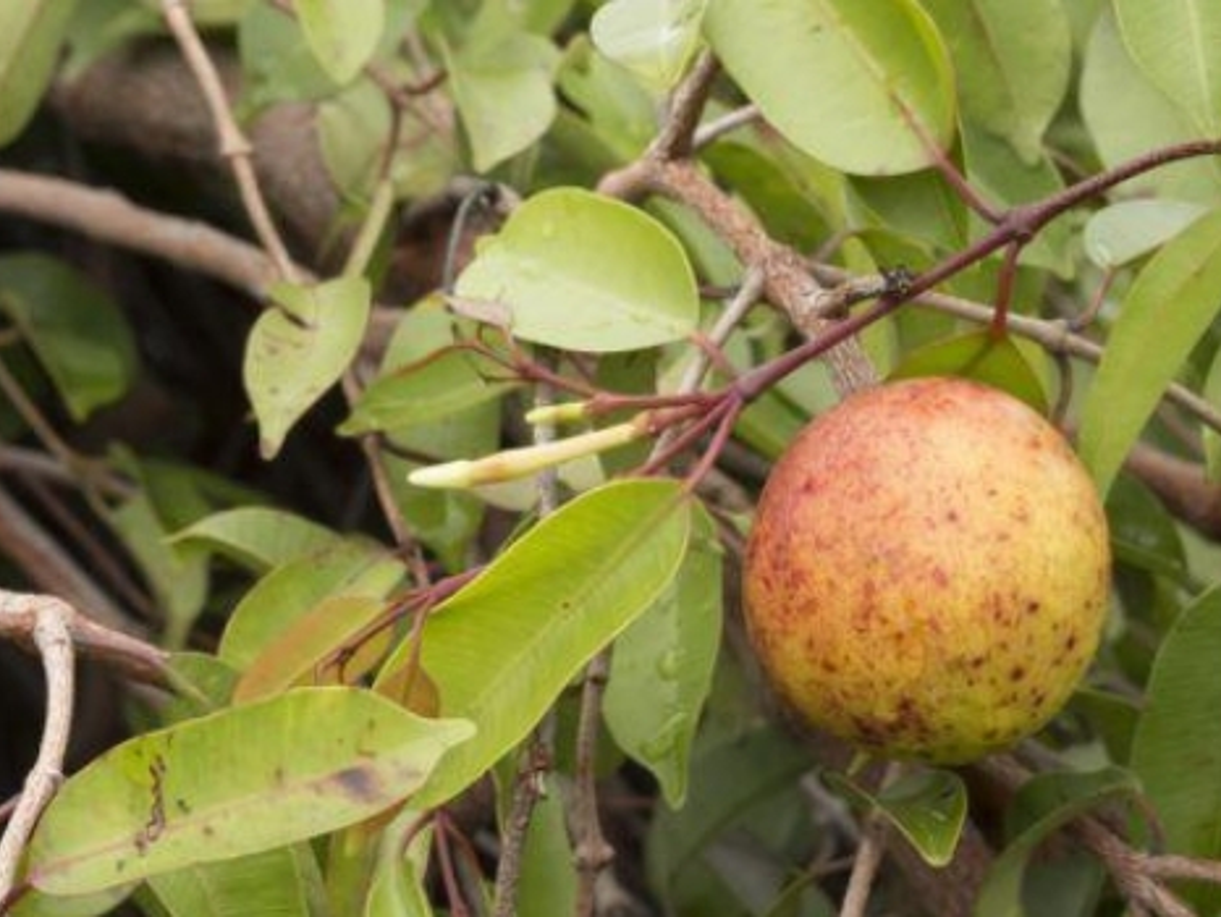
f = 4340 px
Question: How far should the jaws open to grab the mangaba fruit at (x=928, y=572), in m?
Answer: 0.045 meters

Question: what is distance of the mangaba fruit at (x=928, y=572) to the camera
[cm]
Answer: 51.2 centimeters

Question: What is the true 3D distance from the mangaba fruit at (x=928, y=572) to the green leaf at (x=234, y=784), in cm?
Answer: 8.5 centimeters

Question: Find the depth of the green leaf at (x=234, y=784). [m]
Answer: 0.505 meters

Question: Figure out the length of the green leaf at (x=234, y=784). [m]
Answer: 0.052 meters

